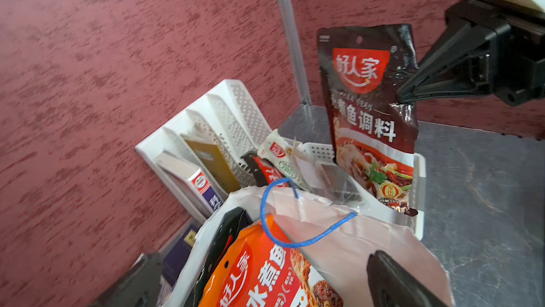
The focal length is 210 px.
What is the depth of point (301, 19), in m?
0.80
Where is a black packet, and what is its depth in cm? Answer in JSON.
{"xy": [223, 242], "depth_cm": 29.6}
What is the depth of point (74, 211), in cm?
48.6
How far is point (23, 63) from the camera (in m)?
0.38
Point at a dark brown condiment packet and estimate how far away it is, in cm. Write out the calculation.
Position in the image: (371, 110)
Edge pixels: (329, 123), (416, 119)
Span in the image = √((416 − 329)² + (123 − 119)²) = 87 px
Physical span ≈ 11.4 cm
Depth = focal length × physical span / span in the image = 210 × 11.4 / 87 = 27.5 cm
